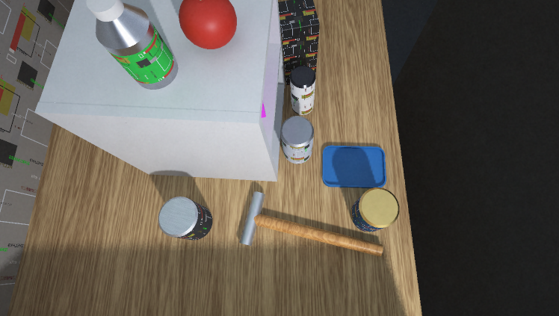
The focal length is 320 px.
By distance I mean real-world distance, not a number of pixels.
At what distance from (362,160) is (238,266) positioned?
1.153ft

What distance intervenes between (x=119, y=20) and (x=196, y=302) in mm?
533

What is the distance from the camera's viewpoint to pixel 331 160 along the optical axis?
71.0 centimetres

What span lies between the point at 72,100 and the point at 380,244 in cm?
57.9

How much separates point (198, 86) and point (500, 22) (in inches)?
27.63

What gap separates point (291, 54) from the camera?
665 mm

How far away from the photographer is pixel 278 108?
74.5cm

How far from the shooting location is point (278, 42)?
616 mm

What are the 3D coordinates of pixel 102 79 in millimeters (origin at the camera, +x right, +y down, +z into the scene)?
(-237, -106, 436)

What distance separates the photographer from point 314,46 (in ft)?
2.14

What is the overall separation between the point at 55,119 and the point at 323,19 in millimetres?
655

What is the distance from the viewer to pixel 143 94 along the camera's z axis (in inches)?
16.72

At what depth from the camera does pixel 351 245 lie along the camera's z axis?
2.075 feet

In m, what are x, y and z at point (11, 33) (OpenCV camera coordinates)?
(-0.556, -0.258, 0.681)

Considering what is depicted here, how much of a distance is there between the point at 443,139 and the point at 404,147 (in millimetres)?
376

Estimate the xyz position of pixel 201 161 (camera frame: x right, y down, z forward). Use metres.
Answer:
(-0.145, 0.007, 0.596)

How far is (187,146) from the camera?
51.2cm

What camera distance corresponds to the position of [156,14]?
46.4 centimetres
